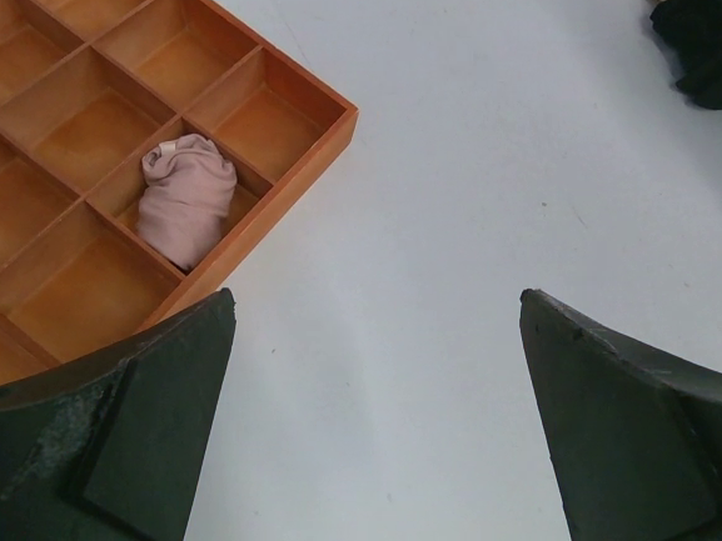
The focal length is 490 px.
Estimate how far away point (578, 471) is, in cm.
10.7
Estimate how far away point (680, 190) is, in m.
0.463
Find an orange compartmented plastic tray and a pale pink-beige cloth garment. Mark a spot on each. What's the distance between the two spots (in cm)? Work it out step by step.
Orange compartmented plastic tray: at (108, 59), depth ≈ 33.9 cm
Pale pink-beige cloth garment: at (192, 181), depth ≈ 32.3 cm
Difference across the image ≈ 11.0 cm
Depth difference = 33.9 - 32.3 = 1.6 cm
Distance = √(difference across the image² + depth difference²) = √(11.0² + 1.6²) = 11.1 cm
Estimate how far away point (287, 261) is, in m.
0.362
